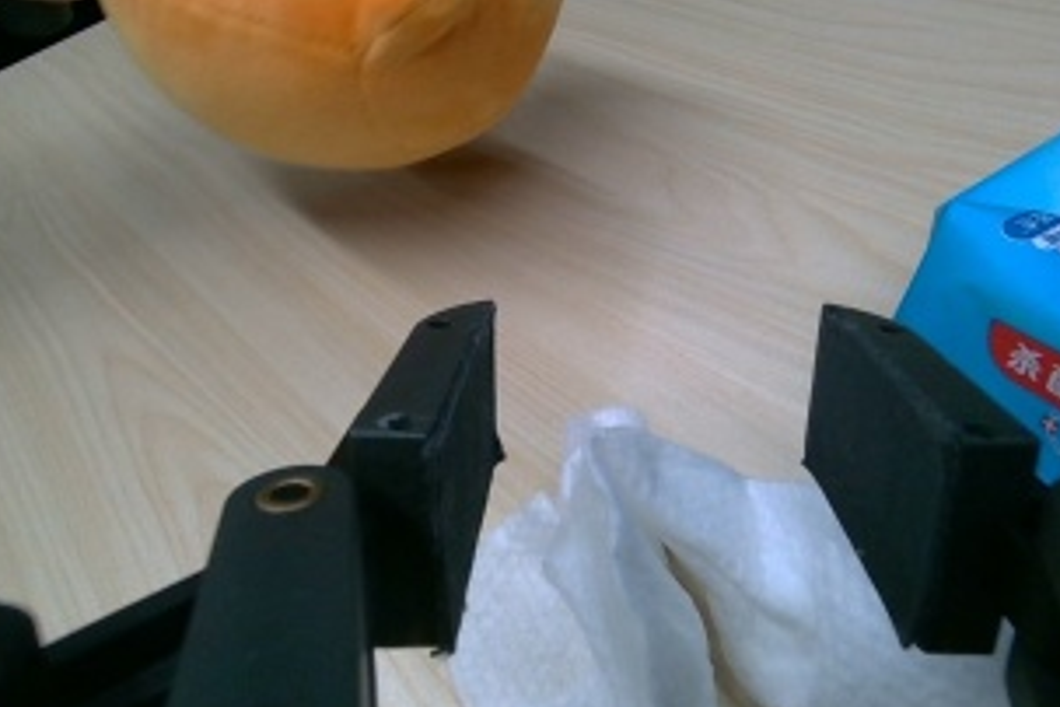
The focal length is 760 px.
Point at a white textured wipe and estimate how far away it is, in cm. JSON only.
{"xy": [774, 558], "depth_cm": 14.5}
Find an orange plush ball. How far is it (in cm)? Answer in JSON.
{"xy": [337, 19], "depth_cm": 20.0}
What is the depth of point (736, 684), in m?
0.15
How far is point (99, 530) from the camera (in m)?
0.21
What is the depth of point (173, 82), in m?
0.22
